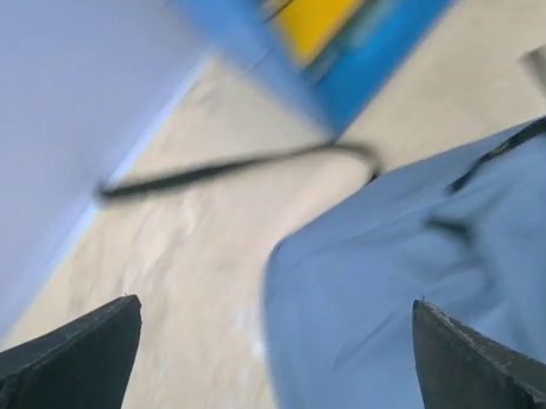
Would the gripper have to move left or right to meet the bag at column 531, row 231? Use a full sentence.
To line up with the bag at column 531, row 231, the gripper must shift right.

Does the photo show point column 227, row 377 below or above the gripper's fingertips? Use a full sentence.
Point column 227, row 377 appears below the gripper's fingertips in the photo.

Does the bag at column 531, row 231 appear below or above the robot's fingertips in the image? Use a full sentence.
The bag at column 531, row 231 appears above the robot's fingertips in the image.

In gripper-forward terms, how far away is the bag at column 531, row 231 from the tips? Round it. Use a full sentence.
The bag at column 531, row 231 lies ahead of the gripper tips, along the gripper axis, by 5 inches.

